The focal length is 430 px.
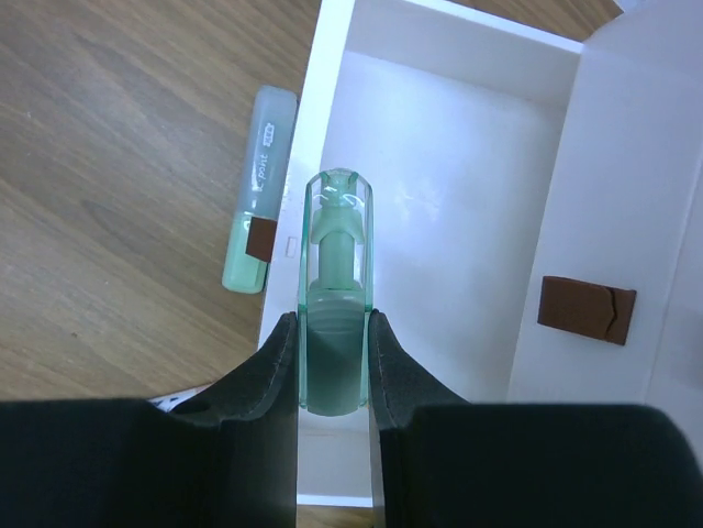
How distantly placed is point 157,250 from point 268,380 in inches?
7.57

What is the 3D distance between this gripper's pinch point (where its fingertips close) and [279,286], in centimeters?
5.1

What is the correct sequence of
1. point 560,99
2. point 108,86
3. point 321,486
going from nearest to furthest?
1. point 321,486
2. point 108,86
3. point 560,99

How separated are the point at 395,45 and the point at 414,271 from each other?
134mm

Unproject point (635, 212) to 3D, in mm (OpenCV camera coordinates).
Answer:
(110, -21, 168)

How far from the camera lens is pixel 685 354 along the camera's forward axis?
5.44 inches

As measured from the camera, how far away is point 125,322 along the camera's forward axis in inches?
9.97

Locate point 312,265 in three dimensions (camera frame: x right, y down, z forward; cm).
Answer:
(-1.4, 0.0, 14.0)

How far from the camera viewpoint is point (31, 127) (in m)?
0.232

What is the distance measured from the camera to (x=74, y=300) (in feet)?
0.808

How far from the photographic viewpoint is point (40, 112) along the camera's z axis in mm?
232

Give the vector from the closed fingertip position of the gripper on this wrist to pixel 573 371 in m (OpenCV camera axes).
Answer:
(0.101, 0.026, 0.036)

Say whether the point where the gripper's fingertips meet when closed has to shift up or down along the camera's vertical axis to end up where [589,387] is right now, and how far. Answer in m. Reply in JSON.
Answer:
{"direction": "down", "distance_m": 0.030}

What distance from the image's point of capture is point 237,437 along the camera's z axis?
0.058 meters

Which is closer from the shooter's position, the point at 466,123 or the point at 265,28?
the point at 265,28

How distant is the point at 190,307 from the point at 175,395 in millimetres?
54

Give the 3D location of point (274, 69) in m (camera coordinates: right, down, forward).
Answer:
(-0.047, -0.116, 0.253)

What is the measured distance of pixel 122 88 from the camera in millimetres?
239

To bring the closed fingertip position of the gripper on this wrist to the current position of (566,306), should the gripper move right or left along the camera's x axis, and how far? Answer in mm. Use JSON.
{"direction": "right", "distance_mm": 95}

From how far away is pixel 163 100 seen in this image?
24.3 centimetres

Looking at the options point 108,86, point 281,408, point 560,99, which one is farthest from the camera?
point 560,99

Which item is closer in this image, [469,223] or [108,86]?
[108,86]

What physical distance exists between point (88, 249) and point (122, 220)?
2.5cm

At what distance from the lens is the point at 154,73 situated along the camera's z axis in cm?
24.1

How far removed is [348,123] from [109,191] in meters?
0.144

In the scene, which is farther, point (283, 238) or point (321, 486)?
point (321, 486)

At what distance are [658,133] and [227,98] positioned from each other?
0.214m
